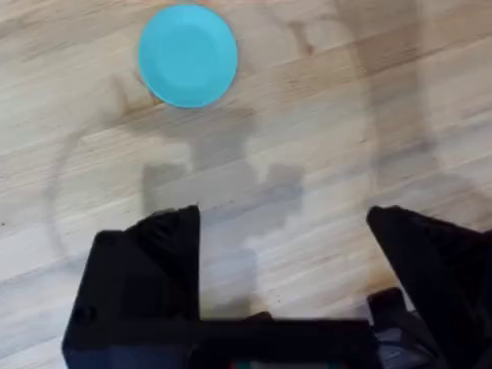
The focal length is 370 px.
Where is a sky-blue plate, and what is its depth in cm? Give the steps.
Pixel: (188, 45)
Edge pixels: (137, 56), (237, 56)
Apparent size = 237 - 137 = 100 px
True size ≈ 11.5 cm
Distance = focal length * true size / apparent size = 370 * 11.5 / 100 = 42.5 cm
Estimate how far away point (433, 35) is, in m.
0.46
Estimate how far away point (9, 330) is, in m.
0.45
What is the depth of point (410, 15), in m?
0.46
